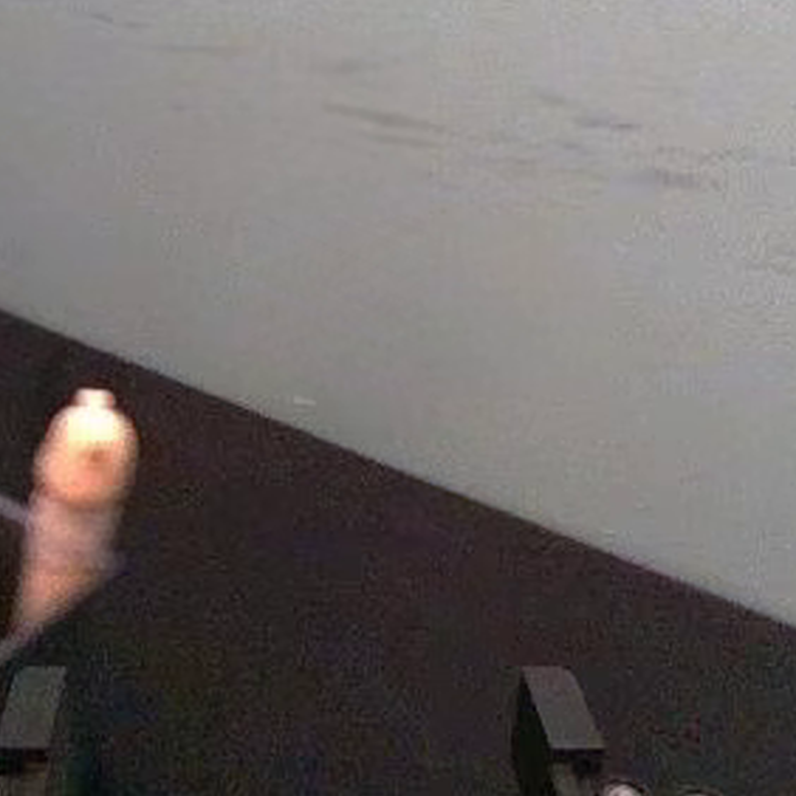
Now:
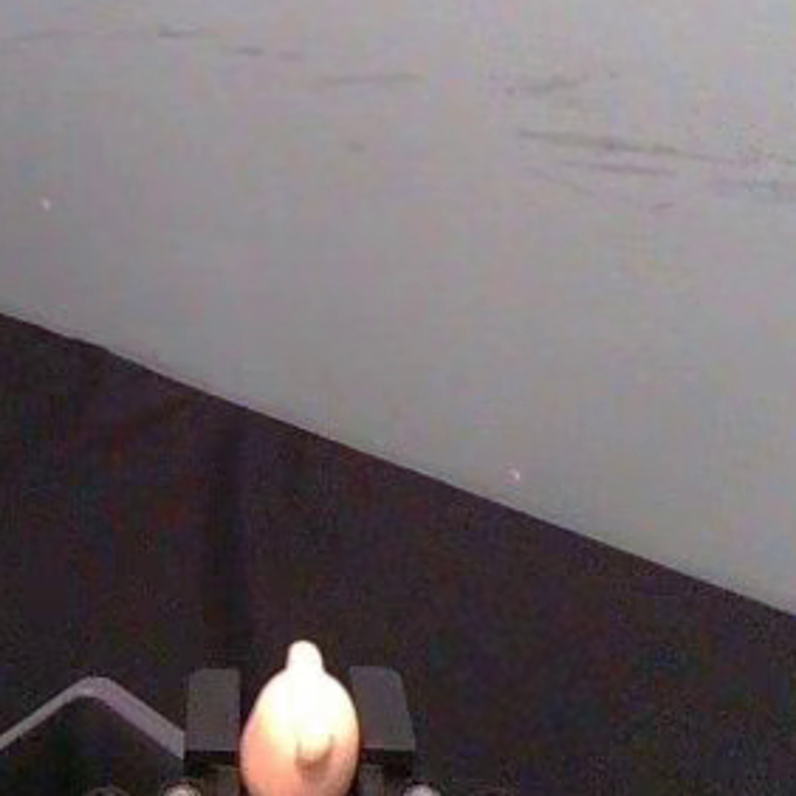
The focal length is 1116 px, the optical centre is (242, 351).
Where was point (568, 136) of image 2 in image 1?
[359, 111]
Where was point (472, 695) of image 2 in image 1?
[254, 563]
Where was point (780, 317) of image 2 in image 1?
[514, 268]
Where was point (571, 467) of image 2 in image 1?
[347, 392]
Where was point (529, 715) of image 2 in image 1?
[299, 578]
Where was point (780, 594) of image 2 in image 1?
[505, 498]
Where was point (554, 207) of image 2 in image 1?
[345, 169]
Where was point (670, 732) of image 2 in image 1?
[409, 592]
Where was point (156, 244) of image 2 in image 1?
out of view
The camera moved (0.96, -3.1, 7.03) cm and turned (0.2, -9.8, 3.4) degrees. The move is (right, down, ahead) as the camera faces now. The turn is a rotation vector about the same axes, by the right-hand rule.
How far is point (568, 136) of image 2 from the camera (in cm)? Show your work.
In image 1: (359, 111)
Lens distortion: small
With the camera's turn undone = (359, 111) rotated by (-0.2, 9.8, -3.4) degrees = (542, 95)
Shift in y = 95 − 136 = -41 px
Pixels from centre = 95 − 351 = -256 px
Depth = (focal length × move down − pixels from centre × move ahead) / shift = (1116 × (-3.1) − (-256) × 7.03) / (-41) = (-3459.6 − (-1799.68)) / (-41) = -1659.92 / (-41) = 40.5 cm
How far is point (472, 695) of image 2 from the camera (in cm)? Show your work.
In image 1: (254, 563)
Lens distortion: small
With the camera's turn undone = (254, 563) rotated by (-0.2, 9.8, -3.4) degrees = (460, 564)
Shift in y = 564 − 695 = -131 px
Pixels from centre = 564 − 351 = 213 px
Depth = (focal length × move down − pixels from centre × move ahead) / shift = (1116 × (-3.1) − 213 × 7.03) / (-131) = (-3459.6 − 1497.39) / (-131) = -4956.99 / (-131) = 37.8 cm
